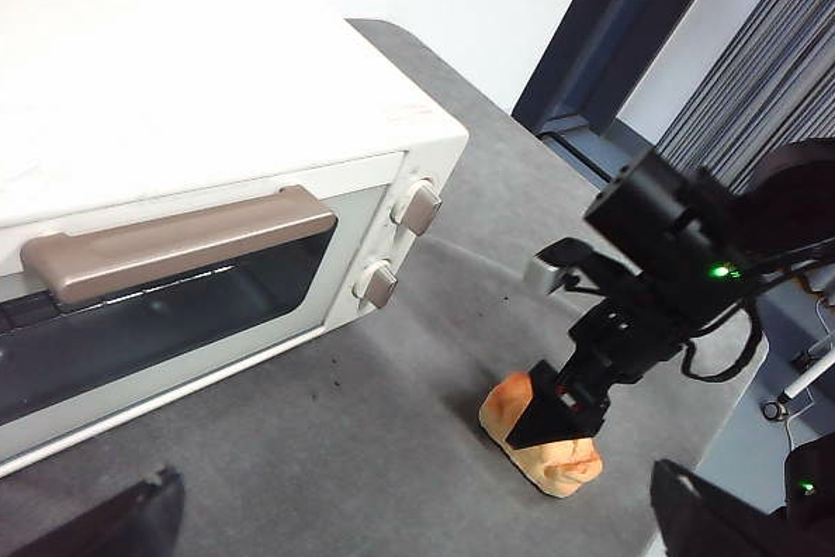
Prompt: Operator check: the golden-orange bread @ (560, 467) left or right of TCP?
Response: right

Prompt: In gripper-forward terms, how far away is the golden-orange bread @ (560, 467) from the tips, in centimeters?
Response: Roughly 31.9 centimeters ahead of the tips.

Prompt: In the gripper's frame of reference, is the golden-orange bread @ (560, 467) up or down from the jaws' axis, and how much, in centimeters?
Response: It's 20.2 centimeters down.

